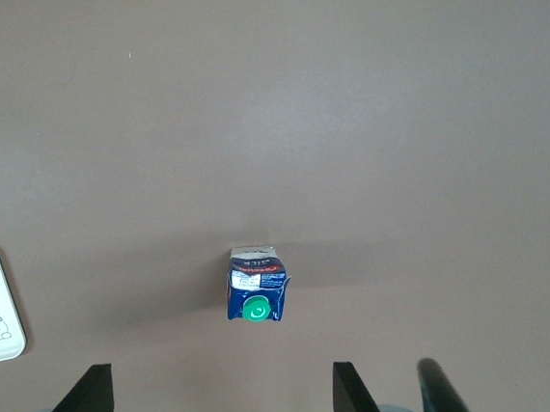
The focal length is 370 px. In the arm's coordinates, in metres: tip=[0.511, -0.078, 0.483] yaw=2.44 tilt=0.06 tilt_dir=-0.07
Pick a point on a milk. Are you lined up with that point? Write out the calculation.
Milk: at (257, 290)
Going straight down, the gripper lands at: (251, 225)
Offset right in the image ≈ 0.011 m
Offset up in the image ≈ -0.055 m
Image right, in the arm's axes = (cos(yaw), sin(yaw)) = (cos(2.44), sin(2.44)) = (-0.764, 0.645)
Image up, in the arm's axes = (-sin(yaw), cos(yaw)) = (-0.645, -0.764)
Move = offset right · image right + offset up · image up = 0.011 · (-0.764, 0.645) + (-0.055) · (-0.645, -0.764) = (0.027, 0.049) m
Target = tip + move = (0.511, -0.078) + (0.027, 0.049) = (0.538, -0.029) m
Distance to move = √(0.027² + 0.049²) = 0.056 m
Lined up (within 0.02 m)? 0.056 ≥ 0.02, so no
